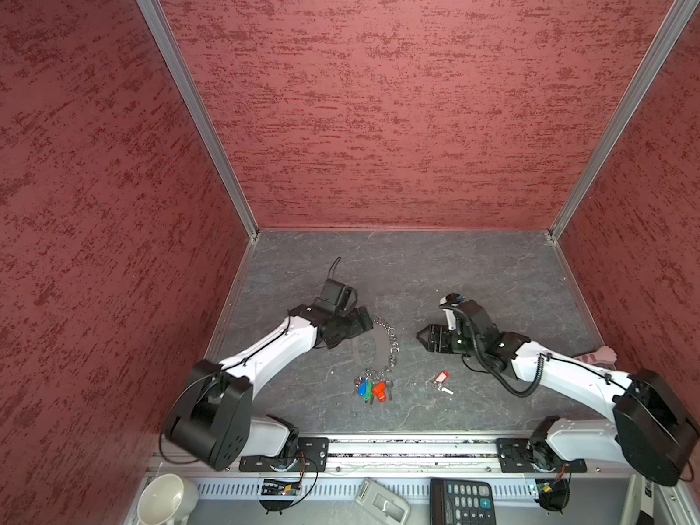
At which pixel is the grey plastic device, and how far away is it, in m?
(388, 505), 0.681 m
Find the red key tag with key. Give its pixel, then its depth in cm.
(442, 377), 87.3 cm
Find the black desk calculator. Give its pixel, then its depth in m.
(452, 502), 0.675 m
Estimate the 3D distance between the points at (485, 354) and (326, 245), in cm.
75.0
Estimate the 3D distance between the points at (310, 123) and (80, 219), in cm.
58.9
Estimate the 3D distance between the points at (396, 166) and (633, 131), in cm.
68.4
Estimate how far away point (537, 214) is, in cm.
121.4
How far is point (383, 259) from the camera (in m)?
1.15
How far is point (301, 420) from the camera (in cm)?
80.4
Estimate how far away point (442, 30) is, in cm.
75.3
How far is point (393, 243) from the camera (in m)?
1.21
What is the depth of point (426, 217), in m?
1.23
